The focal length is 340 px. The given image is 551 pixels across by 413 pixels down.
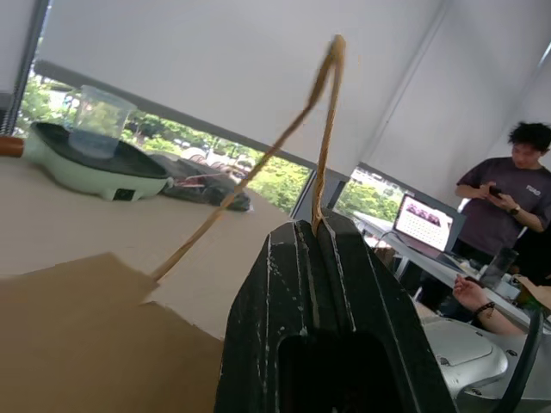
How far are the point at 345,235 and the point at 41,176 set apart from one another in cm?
49.4

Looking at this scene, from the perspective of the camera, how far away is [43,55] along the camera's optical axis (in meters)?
0.608

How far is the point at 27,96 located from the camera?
2.011 ft

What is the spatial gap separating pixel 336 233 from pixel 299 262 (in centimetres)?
1.2

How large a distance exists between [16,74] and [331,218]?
0.721 meters

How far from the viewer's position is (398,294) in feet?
0.206

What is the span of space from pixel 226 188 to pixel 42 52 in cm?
41.0

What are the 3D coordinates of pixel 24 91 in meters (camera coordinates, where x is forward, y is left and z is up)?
(0.607, 0.458, 0.208)

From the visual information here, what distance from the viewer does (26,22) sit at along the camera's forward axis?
56.1 cm

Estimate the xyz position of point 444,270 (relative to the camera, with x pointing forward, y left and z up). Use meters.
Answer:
(1.171, -0.576, -0.221)

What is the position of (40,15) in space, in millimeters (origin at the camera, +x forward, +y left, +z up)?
(575, 405, 326)

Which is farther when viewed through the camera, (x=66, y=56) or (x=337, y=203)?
(x=337, y=203)

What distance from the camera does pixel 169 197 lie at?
584mm

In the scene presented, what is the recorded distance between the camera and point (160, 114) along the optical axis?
2.672ft

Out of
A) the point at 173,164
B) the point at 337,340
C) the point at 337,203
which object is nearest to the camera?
the point at 337,340

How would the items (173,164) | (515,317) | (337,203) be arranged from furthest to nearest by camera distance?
(337,203)
(515,317)
(173,164)

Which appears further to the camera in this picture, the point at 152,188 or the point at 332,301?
the point at 152,188

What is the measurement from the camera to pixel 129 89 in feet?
2.406

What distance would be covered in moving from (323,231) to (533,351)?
19.3 centimetres

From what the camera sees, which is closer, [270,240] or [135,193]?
[270,240]

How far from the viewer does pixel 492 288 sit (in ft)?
3.864

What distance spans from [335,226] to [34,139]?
0.497 m

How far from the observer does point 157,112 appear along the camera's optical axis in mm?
801
